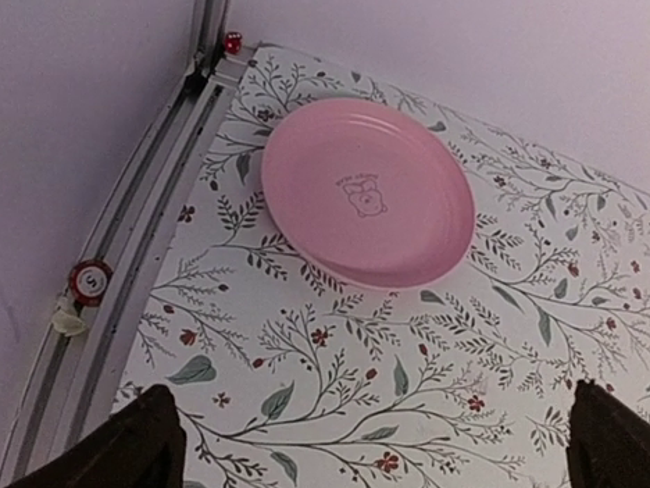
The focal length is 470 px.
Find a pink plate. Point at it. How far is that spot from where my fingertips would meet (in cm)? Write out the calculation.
Where the fingertips would meet: pixel (375, 416), depth ≈ 9.4 cm
Pink plate: pixel (367, 193), depth ≈ 42.4 cm
Ahead = object depth - fingertip depth = 42.4 - 9.4 = 33.0 cm
Right of the fingertips ≈ -0.6 cm
Down from the fingertips ≈ -3.7 cm
Distance = √(ahead² + right² + down²) = √(33.0² + (-0.6)² + (-3.7)²) = 33.2 cm
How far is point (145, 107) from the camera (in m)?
0.406
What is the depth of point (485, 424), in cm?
33.8
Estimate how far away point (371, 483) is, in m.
0.283
